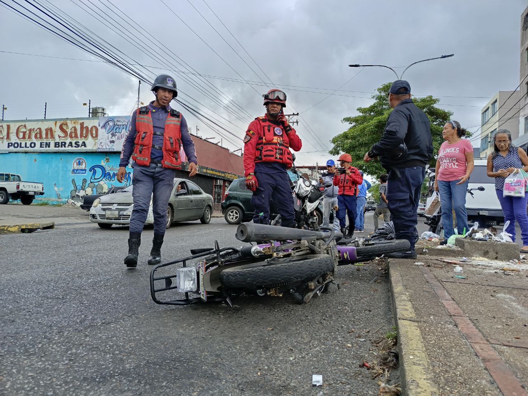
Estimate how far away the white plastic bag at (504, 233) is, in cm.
482.0
